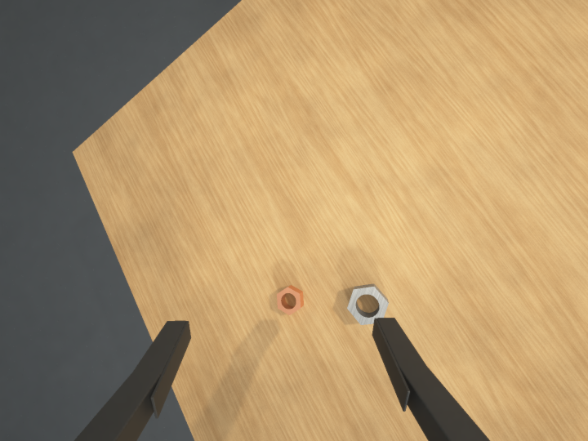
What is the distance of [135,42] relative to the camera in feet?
3.992

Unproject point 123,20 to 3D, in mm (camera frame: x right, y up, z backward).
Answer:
(-771, 908, -1245)

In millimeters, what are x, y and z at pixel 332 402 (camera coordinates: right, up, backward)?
(30, -141, -213)

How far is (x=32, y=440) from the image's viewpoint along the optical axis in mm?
1240

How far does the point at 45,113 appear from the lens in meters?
1.353

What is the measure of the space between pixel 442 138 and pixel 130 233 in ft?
0.971

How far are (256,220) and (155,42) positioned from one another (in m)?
1.338

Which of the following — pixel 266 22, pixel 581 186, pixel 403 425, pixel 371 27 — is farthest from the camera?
pixel 266 22

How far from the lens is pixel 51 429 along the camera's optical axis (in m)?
1.213

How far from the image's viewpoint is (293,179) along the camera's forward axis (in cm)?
23.4

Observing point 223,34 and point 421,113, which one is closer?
point 421,113

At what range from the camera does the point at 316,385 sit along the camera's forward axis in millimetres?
218

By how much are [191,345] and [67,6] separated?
6.266ft

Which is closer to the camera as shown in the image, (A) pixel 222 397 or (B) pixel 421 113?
(B) pixel 421 113

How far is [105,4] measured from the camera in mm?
1283

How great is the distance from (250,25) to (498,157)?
0.779 ft

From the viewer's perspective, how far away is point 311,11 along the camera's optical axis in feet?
0.784

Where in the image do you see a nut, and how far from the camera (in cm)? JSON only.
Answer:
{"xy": [283, 303], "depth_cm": 22.3}
